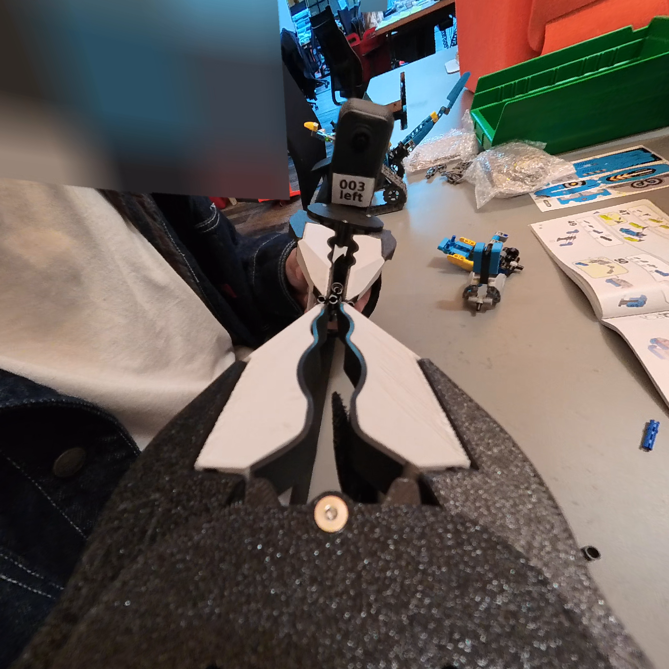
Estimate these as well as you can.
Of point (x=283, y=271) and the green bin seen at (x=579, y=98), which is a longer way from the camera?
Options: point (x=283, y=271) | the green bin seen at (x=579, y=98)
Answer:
the green bin seen at (x=579, y=98)
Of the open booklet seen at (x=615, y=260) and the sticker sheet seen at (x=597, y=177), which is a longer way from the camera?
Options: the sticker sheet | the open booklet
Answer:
the sticker sheet
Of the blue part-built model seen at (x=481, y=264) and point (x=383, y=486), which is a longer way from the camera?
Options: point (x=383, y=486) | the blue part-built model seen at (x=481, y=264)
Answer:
the blue part-built model seen at (x=481, y=264)
